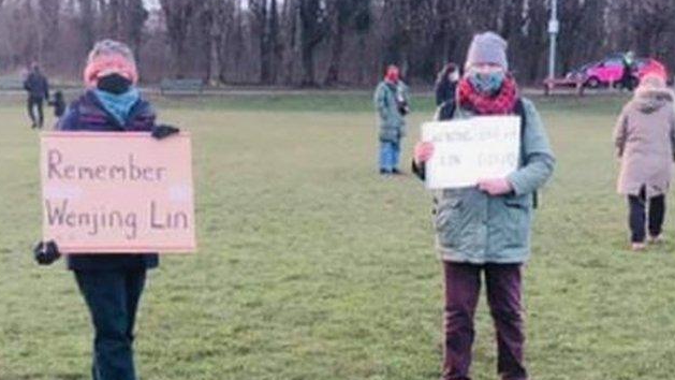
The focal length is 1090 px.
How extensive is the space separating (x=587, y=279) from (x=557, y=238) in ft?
8.04

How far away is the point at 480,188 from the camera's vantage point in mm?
5886

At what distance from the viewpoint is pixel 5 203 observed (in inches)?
602

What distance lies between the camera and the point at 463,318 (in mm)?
6073

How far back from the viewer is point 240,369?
688cm

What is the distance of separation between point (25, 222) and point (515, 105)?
29.2ft

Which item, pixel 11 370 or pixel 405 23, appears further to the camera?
pixel 405 23

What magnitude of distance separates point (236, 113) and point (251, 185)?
24443 mm

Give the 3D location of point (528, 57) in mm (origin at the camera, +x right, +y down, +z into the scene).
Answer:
(11057, -7672, 62861)

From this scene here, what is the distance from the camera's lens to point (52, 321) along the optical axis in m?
8.12

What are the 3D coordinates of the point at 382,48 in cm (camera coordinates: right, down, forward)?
(255, -799, 6151)

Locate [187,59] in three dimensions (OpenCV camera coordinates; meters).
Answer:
(-8.48, -7.36, 61.40)

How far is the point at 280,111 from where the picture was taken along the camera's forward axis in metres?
43.7

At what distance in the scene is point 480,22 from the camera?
61394mm

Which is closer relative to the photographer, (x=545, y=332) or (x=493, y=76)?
(x=493, y=76)

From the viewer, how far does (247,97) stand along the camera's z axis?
50333 mm

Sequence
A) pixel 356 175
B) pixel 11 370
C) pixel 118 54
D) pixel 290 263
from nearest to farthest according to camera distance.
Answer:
pixel 118 54 < pixel 11 370 < pixel 290 263 < pixel 356 175

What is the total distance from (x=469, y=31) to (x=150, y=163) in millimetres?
56753

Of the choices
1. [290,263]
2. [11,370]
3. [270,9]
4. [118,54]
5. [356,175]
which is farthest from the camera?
[270,9]

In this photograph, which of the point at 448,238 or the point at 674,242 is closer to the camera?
the point at 448,238

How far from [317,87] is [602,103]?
716 inches

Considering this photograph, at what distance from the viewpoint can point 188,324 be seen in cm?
807

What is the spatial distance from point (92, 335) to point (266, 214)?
6584 mm
